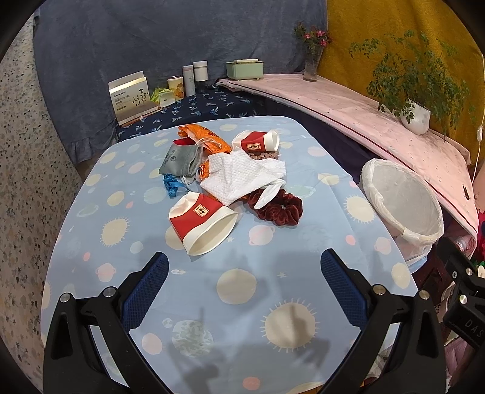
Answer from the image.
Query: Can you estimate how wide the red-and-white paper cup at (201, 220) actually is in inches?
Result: Around 3.6 inches.
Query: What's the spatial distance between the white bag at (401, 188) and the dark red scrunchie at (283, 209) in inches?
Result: Around 16.1 inches.
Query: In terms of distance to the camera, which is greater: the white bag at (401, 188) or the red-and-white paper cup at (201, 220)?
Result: The white bag.
